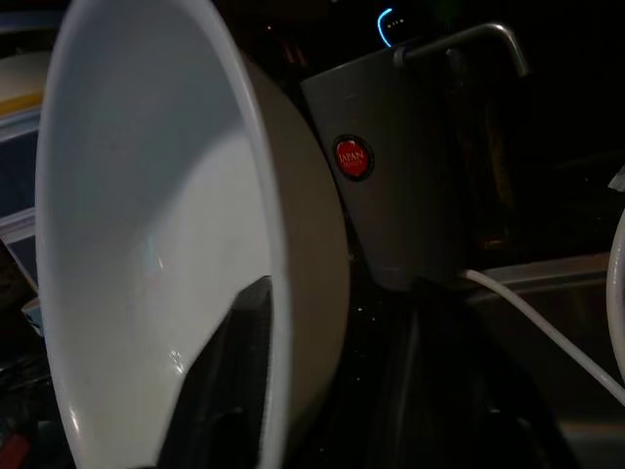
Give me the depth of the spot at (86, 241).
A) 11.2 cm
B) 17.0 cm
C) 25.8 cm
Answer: B
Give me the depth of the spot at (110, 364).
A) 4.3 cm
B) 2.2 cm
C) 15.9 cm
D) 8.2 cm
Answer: C
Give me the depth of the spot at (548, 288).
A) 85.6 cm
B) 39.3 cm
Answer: B
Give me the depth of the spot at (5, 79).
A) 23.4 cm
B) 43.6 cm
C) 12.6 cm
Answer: B
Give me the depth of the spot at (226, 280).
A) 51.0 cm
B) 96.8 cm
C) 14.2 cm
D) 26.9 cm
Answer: C
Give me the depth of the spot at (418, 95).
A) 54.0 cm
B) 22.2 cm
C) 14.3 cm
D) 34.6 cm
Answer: D
